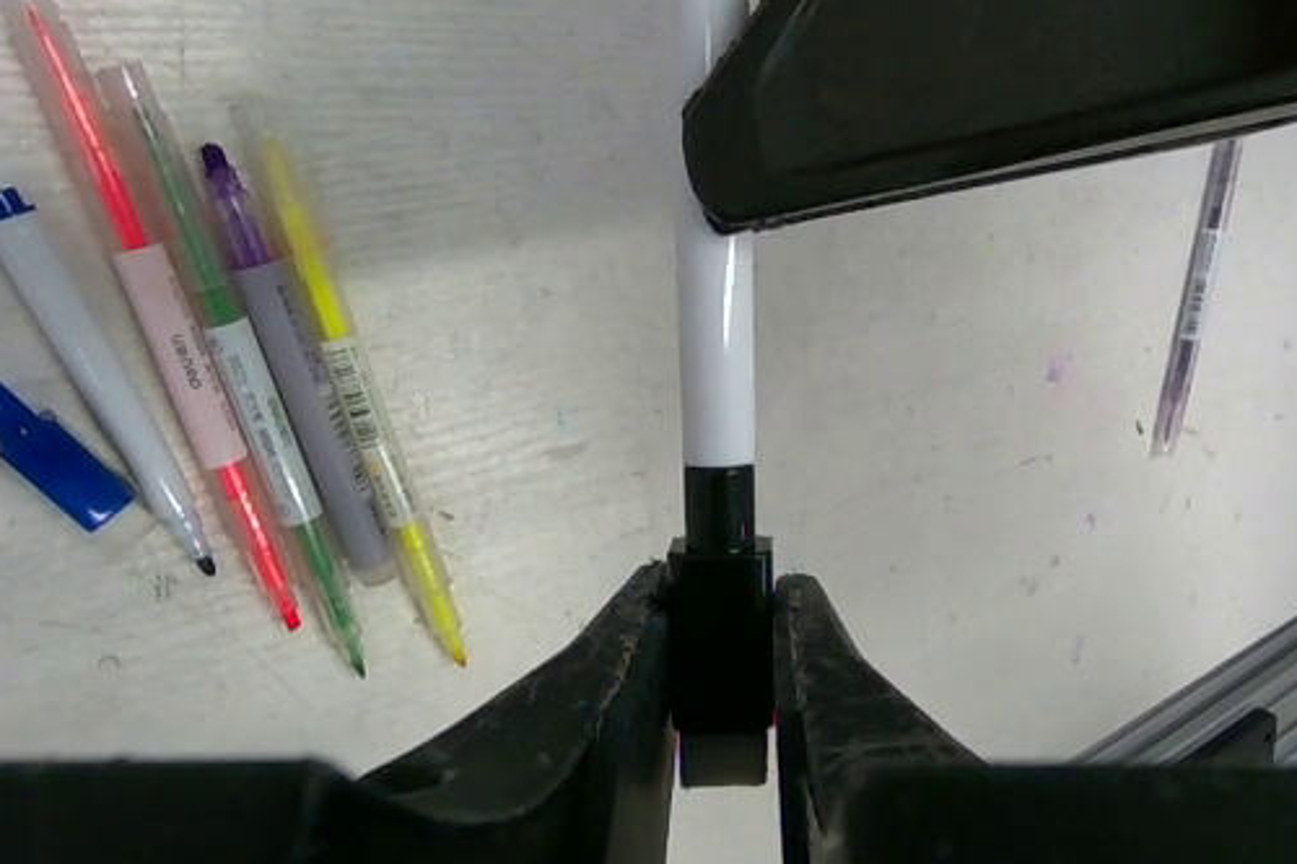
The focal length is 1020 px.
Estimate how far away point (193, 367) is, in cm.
21.5
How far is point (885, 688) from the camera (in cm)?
9.8
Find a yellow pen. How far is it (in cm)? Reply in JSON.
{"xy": [426, 574], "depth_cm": 25.9}
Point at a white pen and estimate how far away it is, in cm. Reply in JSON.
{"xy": [11, 224], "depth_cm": 19.1}
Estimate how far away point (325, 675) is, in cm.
25.7
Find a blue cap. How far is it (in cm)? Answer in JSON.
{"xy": [35, 444], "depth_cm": 19.8}
